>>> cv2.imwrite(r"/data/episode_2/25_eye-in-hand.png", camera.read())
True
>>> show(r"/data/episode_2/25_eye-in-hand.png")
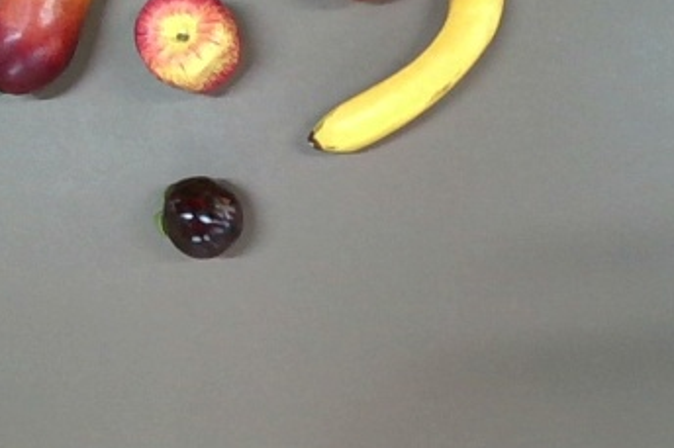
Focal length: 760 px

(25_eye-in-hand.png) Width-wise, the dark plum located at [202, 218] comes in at 2.2 inches.
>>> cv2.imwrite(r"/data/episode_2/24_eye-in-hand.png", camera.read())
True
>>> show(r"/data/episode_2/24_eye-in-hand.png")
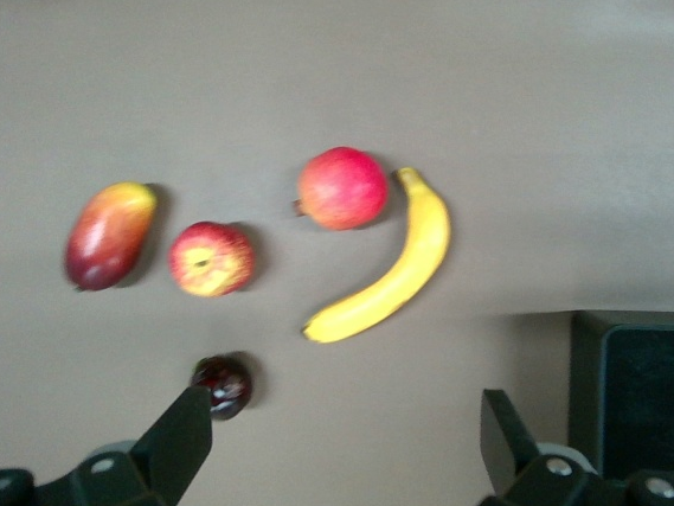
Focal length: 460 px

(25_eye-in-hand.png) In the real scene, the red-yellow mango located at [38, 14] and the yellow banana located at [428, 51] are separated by 10.8 inches, point to point.
